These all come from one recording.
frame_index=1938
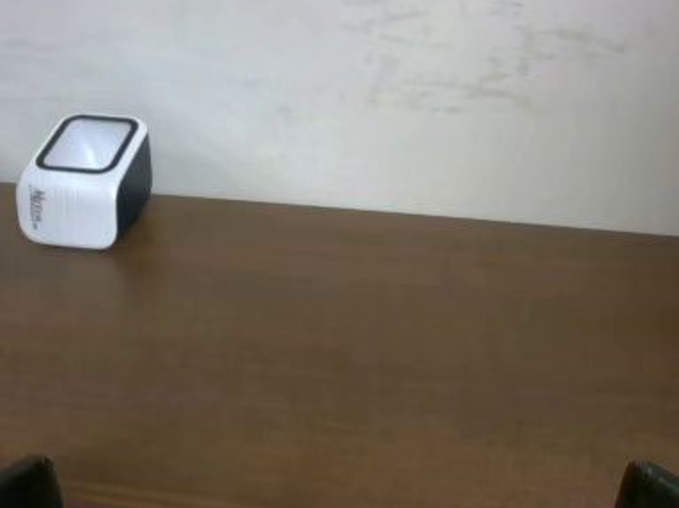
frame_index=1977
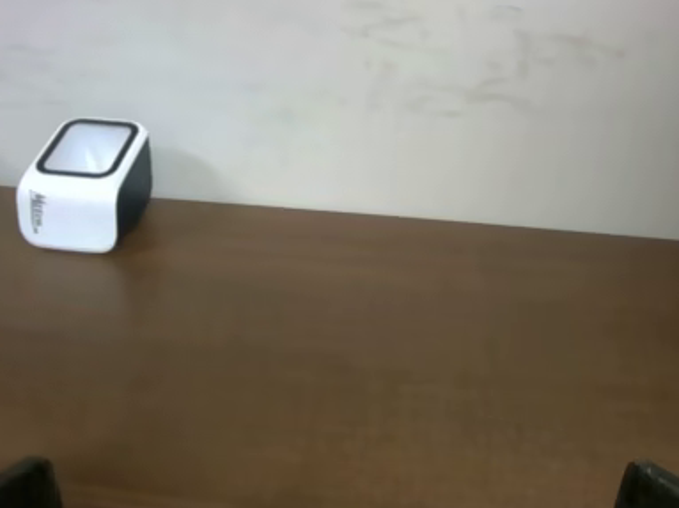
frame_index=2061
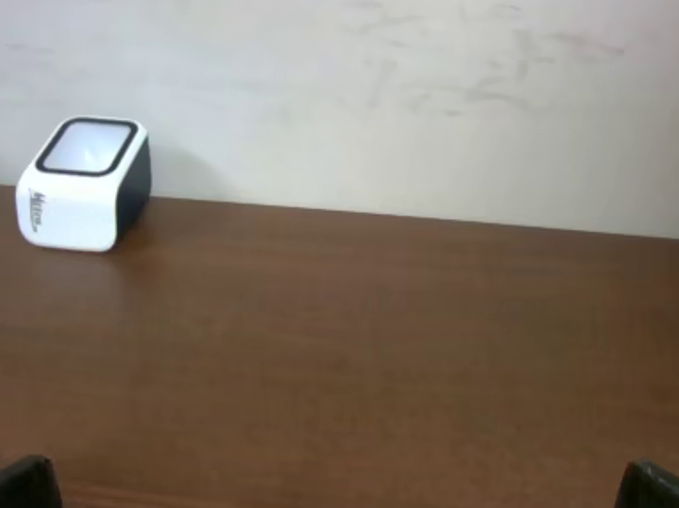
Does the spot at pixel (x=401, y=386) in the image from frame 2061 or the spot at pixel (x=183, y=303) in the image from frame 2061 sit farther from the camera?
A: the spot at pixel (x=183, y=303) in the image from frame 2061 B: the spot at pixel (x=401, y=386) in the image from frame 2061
A
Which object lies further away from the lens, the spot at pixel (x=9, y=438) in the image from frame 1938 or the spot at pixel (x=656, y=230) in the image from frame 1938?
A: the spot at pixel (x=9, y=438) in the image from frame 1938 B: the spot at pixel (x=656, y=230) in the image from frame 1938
B
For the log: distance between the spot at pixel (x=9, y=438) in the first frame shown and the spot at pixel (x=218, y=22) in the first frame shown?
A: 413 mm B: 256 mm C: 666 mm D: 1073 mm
A
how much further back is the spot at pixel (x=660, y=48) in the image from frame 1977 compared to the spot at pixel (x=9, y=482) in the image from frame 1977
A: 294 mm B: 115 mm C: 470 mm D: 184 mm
C
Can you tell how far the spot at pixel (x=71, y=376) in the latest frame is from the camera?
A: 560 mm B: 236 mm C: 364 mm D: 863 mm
C
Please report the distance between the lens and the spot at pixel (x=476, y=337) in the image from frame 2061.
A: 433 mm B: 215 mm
A
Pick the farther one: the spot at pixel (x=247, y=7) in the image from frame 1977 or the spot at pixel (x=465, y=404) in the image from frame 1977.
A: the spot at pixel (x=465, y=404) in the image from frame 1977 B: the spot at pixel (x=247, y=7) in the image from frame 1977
B
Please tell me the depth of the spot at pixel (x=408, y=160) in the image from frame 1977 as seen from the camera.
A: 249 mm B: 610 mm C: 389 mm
B
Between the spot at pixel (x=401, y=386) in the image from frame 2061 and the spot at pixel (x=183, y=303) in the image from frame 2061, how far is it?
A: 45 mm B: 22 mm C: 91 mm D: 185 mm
D
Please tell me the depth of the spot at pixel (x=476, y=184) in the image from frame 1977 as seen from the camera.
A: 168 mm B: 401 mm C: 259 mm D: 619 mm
D
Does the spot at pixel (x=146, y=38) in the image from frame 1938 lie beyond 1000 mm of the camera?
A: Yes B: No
B
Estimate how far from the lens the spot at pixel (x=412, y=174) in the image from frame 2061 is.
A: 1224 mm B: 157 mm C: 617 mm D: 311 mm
C
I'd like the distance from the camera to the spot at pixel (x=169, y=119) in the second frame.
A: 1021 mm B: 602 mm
B
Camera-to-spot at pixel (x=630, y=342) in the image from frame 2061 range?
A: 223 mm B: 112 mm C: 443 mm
C
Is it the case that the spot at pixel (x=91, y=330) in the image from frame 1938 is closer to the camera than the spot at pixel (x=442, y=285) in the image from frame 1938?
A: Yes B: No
A
